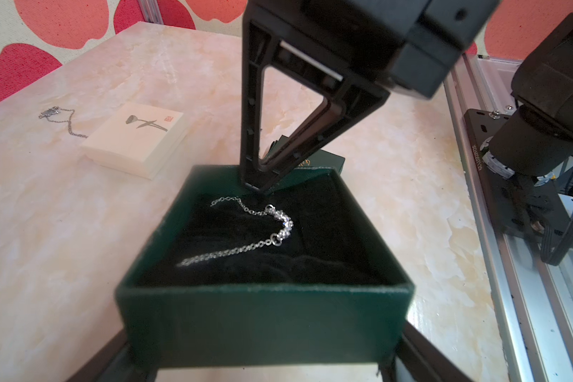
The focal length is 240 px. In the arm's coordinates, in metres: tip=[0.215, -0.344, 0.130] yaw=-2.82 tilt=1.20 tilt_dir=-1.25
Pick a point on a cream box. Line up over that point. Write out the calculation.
Cream box: pixel (137, 141)
Spot straight below the gripper: (273, 352)
Offset right in the image ≈ -0.159 m
Offset up in the image ≈ 0.189 m
Image right, in the arm's axes = (cos(yaw), sin(yaw)) = (cos(-2.82), sin(-2.82)) = (-0.949, -0.316)
Image up, in the arm's axes = (-sin(yaw), cos(yaw)) = (0.316, -0.949)
Move = offset right × image right + offset up × image up = -0.159 × (-0.949, -0.316) + 0.189 × (0.316, -0.949) = (0.211, -0.129) m
New position = tip + move = (0.215, -0.344) + (0.211, -0.129) = (0.426, -0.473) m
Distance to move = √(0.211² + (-0.129)²) = 0.247 m
Lined up before the move (within 0.02 m)? 0.247 ≥ 0.02, so no
